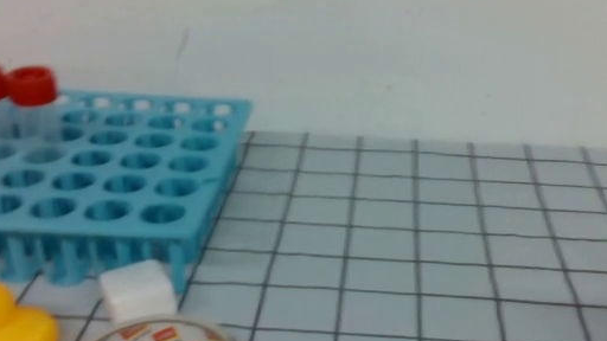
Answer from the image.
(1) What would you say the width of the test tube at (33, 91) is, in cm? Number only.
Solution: 2.4
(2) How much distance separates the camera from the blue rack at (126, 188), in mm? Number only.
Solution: 459
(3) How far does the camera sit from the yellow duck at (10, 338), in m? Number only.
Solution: 0.369
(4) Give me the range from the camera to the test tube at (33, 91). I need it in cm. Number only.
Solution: 44.5
